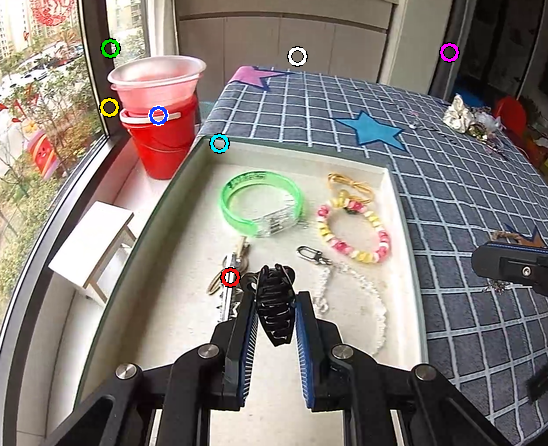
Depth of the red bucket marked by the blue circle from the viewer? 35.4 inches or so.
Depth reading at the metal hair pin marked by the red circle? Looks like 7.8 inches.
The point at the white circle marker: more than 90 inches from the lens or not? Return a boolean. False
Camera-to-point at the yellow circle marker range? I'd estimate 37.4 inches.
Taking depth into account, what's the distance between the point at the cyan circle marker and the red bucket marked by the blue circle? My estimate is 30.9 inches.
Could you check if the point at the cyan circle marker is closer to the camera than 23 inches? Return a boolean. True
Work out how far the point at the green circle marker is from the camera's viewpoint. Approximately 31.5 inches.
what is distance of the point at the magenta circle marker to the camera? Roughly 40.3 inches.
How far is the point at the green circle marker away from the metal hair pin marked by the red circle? About 46.3 inches, straight-line.
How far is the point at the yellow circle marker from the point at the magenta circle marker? Straight line: 68.2 inches.
